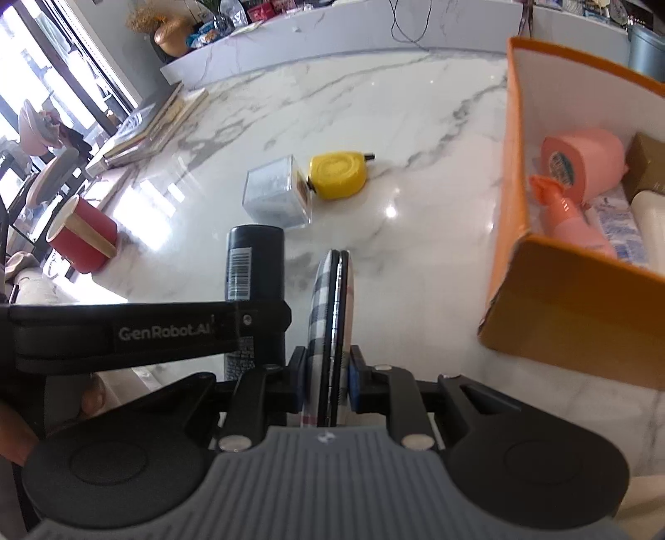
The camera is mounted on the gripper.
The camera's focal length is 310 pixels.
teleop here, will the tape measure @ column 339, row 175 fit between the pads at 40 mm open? no
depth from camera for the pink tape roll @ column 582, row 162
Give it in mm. 156
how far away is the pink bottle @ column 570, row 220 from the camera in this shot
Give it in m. 0.160
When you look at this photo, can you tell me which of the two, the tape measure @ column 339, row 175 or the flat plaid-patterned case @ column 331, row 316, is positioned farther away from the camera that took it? tape measure
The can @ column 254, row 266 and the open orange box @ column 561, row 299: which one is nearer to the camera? open orange box
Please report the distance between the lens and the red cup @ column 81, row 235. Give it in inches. 11.6
